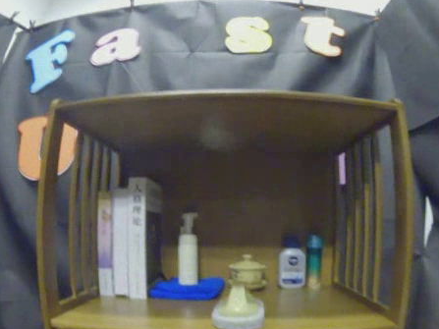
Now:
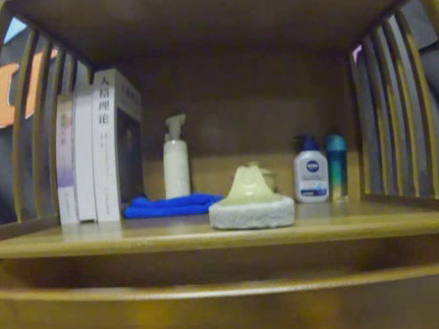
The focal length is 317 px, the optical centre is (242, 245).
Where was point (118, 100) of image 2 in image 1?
[147, 204]
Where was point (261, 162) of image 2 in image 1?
[255, 255]
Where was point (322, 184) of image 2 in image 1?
[300, 274]
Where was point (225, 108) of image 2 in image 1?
[229, 207]
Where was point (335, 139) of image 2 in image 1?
[313, 238]
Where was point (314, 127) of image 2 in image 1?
[299, 224]
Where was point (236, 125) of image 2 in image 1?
[237, 222]
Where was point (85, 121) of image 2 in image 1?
[122, 219]
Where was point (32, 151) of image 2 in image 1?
[81, 241]
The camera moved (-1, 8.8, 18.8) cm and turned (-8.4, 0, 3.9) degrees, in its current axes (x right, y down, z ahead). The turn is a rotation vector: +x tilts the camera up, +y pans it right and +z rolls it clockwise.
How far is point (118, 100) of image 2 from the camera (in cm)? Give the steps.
In image 1: (147, 204)
Lens distortion: too large to triangulate
Depth by eye: about 41.4 cm
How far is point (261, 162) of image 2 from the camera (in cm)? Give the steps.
In image 1: (255, 255)
Lens distortion: too large to triangulate
Depth by eye: about 58.4 cm
